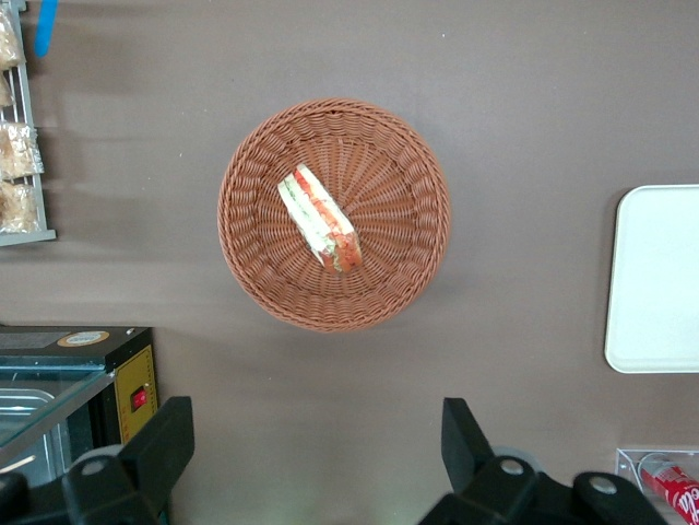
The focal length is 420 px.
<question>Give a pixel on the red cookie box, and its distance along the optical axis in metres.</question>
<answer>I can't spot any red cookie box.</answer>
